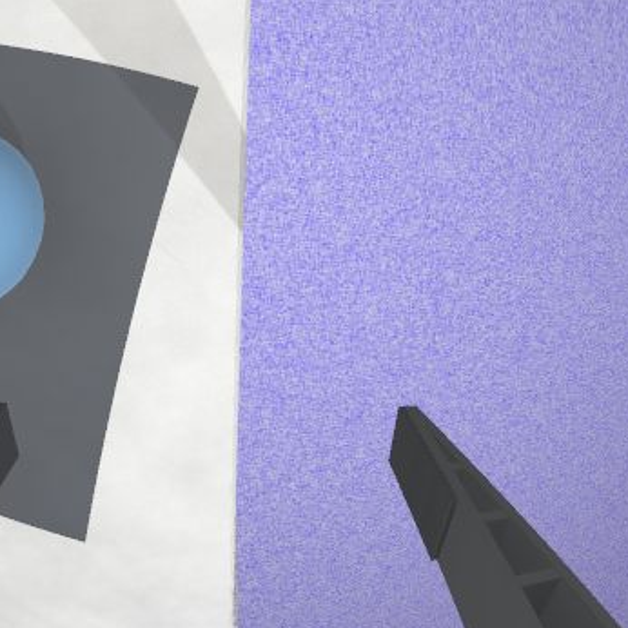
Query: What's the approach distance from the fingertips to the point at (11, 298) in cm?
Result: 5.7
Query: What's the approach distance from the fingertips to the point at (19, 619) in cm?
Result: 6.4
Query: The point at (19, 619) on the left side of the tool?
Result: yes
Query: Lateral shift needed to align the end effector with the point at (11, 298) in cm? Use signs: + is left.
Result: +7.4
